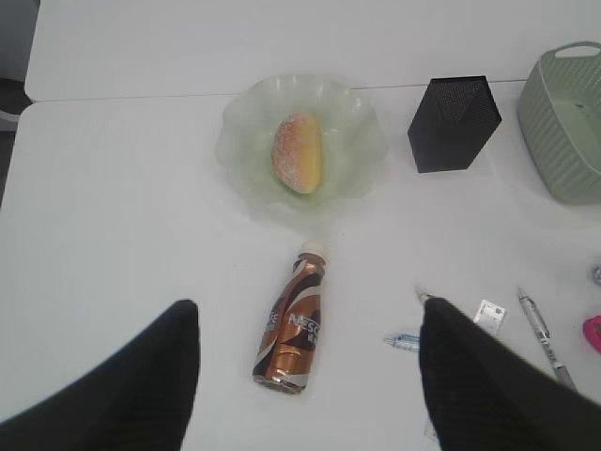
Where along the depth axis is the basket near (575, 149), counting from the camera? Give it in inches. 21.8 inches
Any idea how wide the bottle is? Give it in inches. 2.1 inches
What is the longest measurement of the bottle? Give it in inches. 6.5 inches
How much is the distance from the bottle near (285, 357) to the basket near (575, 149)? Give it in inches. 16.4 inches
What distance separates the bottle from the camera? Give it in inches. 18.2 inches
